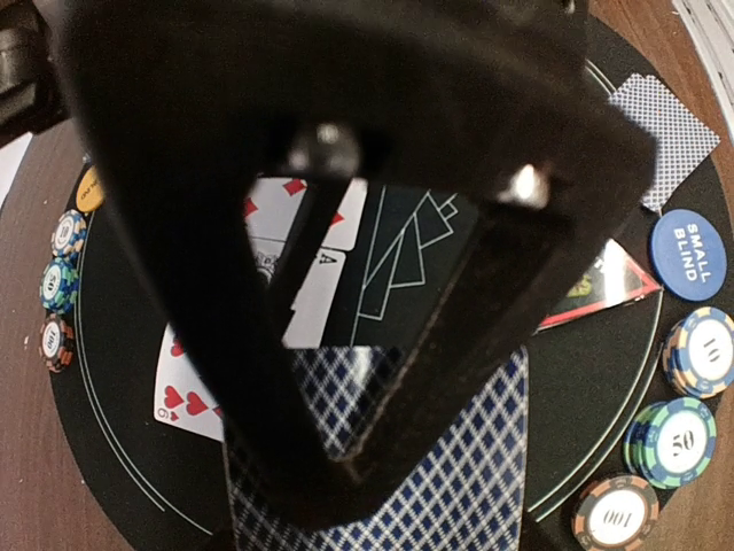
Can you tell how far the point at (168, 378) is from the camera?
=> 19 centimetres
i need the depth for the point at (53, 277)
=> 22 centimetres
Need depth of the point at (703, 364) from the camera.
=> 13 centimetres
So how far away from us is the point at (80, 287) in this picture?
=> 23 centimetres
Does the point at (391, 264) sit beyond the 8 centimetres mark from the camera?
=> yes
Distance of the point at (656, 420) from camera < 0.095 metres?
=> no
